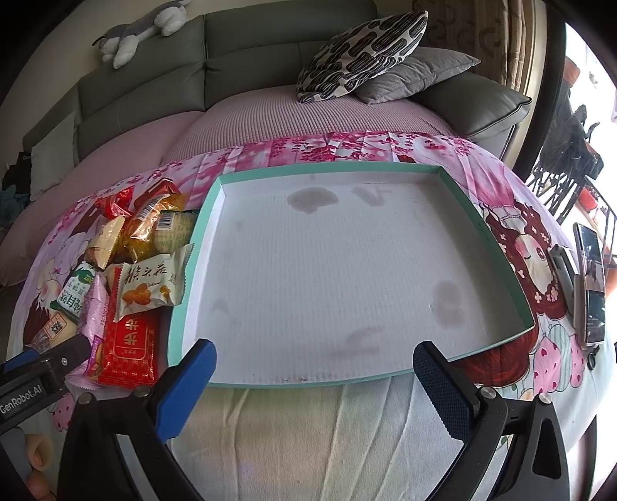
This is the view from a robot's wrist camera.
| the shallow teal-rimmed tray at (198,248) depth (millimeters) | 199 |
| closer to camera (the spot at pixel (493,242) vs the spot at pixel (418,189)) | spot at pixel (493,242) |
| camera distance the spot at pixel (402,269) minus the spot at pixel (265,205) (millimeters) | -55 |
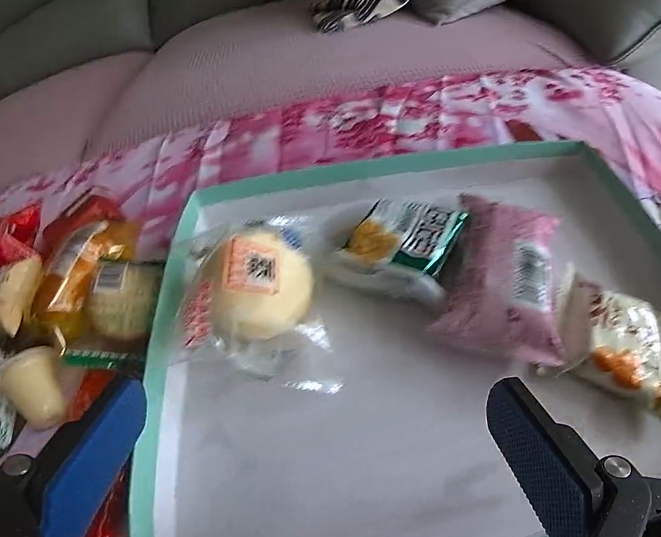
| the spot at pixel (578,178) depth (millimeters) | 254 |
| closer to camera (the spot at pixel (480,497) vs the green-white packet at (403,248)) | spot at pixel (480,497) |
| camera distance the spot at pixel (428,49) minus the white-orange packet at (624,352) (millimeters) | 286 |
